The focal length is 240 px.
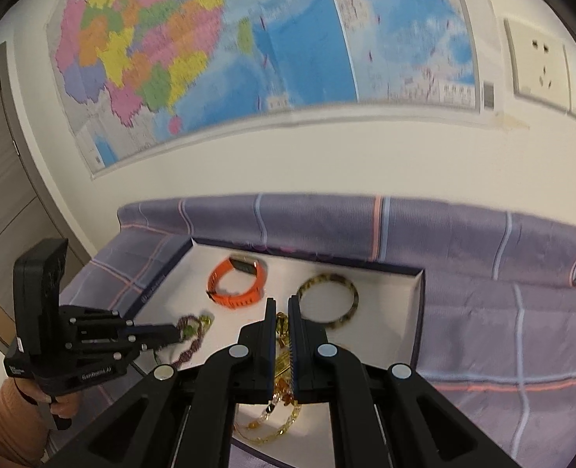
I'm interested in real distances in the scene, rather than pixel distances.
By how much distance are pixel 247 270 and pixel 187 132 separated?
0.238 m

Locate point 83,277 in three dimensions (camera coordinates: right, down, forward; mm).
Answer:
(-444, 88, 374)

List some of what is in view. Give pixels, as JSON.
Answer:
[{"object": "yellow beaded necklace", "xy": [284, 360]}]

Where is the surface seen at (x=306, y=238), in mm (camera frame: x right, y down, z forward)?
(25, 6, 324)

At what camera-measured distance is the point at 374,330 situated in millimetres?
189

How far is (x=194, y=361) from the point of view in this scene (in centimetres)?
20.1

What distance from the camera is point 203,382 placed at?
0.055m

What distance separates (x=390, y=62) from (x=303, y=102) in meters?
0.108

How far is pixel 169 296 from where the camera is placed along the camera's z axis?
0.901ft

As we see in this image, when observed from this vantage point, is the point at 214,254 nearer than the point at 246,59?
No

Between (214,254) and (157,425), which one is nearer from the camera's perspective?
(157,425)

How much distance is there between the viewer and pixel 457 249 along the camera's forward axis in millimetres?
235

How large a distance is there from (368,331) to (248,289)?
4.98 inches

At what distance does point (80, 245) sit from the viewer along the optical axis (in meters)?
1.056

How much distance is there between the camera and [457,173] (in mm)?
212

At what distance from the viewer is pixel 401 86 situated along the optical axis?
7.33 inches

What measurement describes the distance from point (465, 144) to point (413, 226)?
114 millimetres

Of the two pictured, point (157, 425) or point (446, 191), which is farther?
point (446, 191)
